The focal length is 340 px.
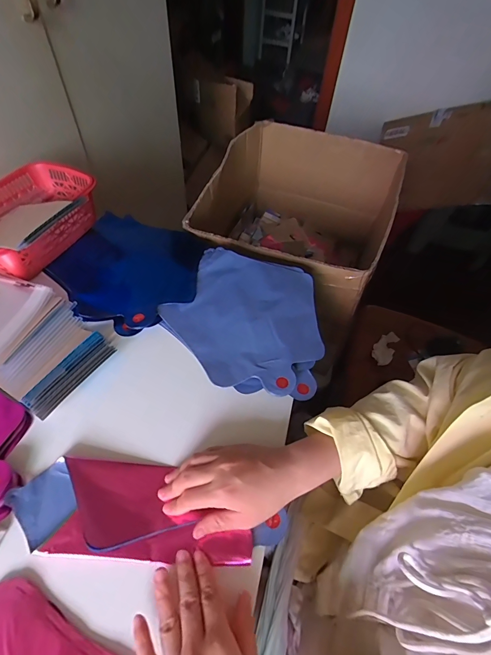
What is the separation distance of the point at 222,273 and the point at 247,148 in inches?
20.57

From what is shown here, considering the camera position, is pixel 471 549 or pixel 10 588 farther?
pixel 10 588

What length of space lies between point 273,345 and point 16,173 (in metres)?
0.521

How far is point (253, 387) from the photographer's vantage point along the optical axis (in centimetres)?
43.4

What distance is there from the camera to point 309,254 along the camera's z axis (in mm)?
1039

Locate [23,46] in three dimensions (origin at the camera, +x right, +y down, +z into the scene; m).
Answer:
(-0.362, -0.458, 0.548)

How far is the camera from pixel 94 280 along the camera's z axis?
1.738 feet

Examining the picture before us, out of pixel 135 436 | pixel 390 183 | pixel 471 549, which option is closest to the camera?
pixel 471 549

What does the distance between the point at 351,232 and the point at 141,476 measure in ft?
3.445

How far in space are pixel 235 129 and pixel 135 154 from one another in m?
0.857

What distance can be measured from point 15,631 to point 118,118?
113.5cm

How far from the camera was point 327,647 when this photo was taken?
394 millimetres

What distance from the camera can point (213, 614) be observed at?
0.284 meters

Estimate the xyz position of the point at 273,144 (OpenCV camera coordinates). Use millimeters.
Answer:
(76, -505, 928)

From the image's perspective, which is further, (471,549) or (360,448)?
(360,448)

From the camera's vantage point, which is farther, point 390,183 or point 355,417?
point 390,183

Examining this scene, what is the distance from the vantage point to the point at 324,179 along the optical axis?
39.71 inches

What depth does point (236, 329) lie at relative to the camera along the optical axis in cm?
48.1

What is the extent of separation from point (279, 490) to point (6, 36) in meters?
0.759

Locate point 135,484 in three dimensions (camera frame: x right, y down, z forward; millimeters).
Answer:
(-117, 167, 356)

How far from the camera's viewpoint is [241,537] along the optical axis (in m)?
0.337

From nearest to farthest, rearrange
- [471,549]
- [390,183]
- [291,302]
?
1. [471,549]
2. [291,302]
3. [390,183]

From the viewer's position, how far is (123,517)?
0.339 m
